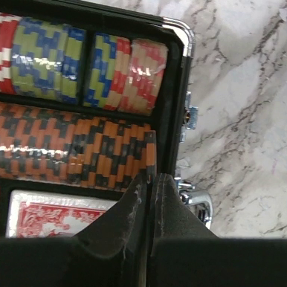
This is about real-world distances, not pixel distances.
The point at <83, 203> and the point at <193, 275> are 16.0 centimeters apart.
As far as I can tell, the point at <285, 58> is 21.3 centimeters from the camera.
The estimated distance from the point at <243, 216> to the point at <220, 145> is 5.4 centimeters.
Between the point at <83, 203> and the point at <193, 275>, the one closer to the camera is the point at <193, 275>.
In the comparison between the point at <198, 231> and the point at <209, 117>, the closer to the camera is the point at <198, 231>.
The actual distance between the point at <198, 231> and the point at <285, 58> is close to 17.6 centimeters.
The range from the camera to the point at <220, 145> is 21.6 centimeters.
The distance from the camera to the point at <243, 216> is 22.2 centimeters.
